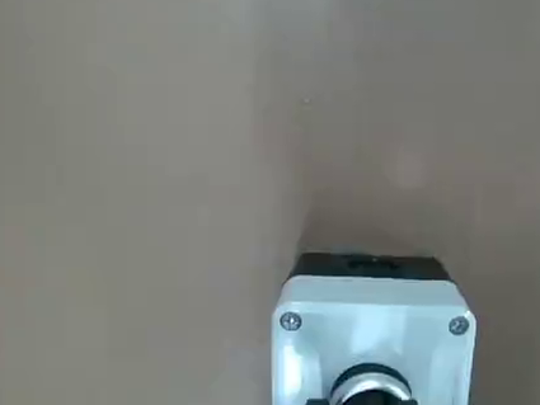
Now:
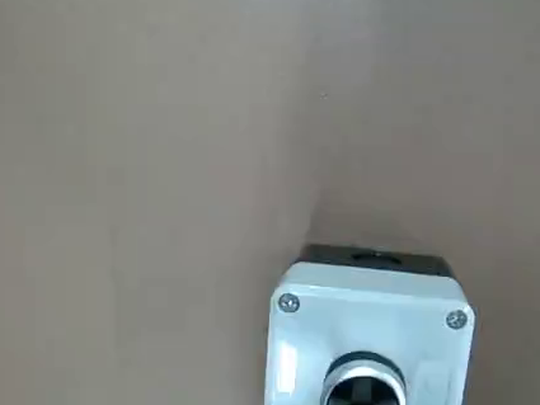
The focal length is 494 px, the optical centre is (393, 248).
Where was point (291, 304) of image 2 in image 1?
[293, 322]
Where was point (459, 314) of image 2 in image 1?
[460, 320]
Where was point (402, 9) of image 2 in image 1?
[384, 8]
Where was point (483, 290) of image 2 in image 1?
[479, 286]
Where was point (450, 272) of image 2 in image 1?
[447, 273]
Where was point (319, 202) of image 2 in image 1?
[311, 209]
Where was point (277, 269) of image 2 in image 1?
[272, 279]
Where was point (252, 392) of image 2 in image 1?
[254, 402]
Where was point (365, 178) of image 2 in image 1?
[356, 182]
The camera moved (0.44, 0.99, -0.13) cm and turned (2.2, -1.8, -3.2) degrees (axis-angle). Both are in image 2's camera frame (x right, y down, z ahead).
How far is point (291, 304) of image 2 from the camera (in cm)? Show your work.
Match in image 1: (293, 322)
Lens distortion: small
Without the rotation = (293, 322) rotated by (-2.2, 1.8, 3.2) degrees = (304, 336)
Shift in y = 336 - 304 = 32 px
Pixels from centre = 336 - 248 = 88 px
Depth = (focal length * move down - pixels from centre * move ahead) / shift = (494 * 0.99 - 88 * (-0.13)) / 32 = (489.06 - (-11.44)) / 32 = 500.5 / 32 = 15.6 cm
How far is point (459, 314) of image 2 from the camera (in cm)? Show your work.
Match in image 1: (460, 320)
Lens distortion: small
Without the rotation = (460, 320) rotated by (-2.2, 1.8, 3.2) degrees = (472, 344)
Shift in y = 344 - 314 = 30 px
Pixels from centre = 344 - 248 = 96 px
Depth = (focal length * move down - pixels from centre * move ahead) / shift = (494 * 0.99 - 96 * (-0.13)) / 30 = (489.06 - (-12.48)) / 30 = 501.54 / 30 = 16.7 cm
